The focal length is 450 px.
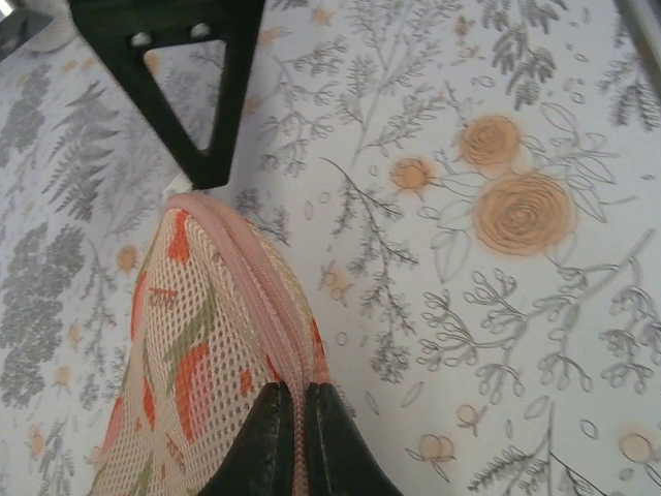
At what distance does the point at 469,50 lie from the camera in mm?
242

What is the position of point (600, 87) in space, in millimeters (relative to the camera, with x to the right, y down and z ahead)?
(119, -71, 208)

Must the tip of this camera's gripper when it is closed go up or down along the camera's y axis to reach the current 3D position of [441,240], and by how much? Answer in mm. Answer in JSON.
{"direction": "up", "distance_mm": 38}

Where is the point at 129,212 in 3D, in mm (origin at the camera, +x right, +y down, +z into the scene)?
(-150, -27, 321)

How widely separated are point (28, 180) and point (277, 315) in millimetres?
406

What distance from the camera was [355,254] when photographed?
0.23 m

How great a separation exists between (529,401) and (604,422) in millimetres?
24

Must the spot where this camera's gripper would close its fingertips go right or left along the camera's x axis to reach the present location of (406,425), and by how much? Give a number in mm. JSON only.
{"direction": "right", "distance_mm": 39}

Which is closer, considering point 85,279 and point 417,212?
point 417,212

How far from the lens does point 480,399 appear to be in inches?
7.36

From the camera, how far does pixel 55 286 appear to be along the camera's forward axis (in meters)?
0.33

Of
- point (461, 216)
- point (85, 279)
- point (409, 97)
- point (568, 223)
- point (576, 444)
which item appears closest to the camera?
point (576, 444)

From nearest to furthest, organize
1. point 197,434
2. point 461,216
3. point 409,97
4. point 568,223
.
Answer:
point 197,434 → point 568,223 → point 461,216 → point 409,97

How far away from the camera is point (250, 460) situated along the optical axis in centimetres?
6.0

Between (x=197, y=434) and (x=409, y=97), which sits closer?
(x=197, y=434)

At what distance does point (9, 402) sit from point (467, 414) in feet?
1.06

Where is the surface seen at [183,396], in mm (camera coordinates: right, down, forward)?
(-51, 51, 151)

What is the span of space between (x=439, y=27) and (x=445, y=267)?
0.461 ft

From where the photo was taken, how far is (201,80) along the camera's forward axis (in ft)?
1.10

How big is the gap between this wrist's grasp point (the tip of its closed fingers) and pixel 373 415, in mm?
117

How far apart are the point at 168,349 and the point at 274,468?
0.11m

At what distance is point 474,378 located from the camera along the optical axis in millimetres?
190

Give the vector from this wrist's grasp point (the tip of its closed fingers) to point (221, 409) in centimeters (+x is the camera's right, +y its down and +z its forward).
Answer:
(-2.6, 1.4, 3.6)

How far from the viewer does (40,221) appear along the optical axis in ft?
1.21

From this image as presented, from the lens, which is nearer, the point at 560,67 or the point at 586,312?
the point at 586,312

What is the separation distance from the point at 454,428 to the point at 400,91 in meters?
0.17

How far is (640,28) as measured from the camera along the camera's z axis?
0.21 m
